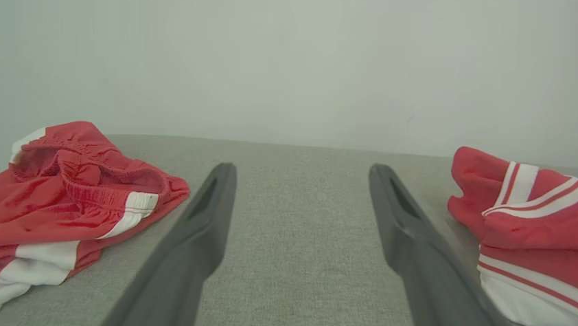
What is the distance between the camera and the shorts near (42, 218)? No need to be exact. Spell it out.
twenty-six centimetres
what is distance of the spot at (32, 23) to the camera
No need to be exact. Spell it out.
fifty-eight centimetres
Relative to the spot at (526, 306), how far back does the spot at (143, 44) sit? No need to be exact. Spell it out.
thirty-six centimetres
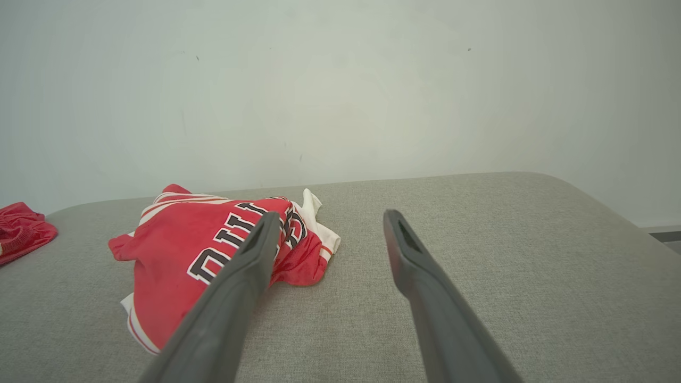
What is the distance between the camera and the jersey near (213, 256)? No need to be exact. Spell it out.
twenty centimetres
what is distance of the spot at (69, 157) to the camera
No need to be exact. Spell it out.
seventy centimetres
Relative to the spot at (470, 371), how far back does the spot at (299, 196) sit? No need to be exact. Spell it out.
forty centimetres
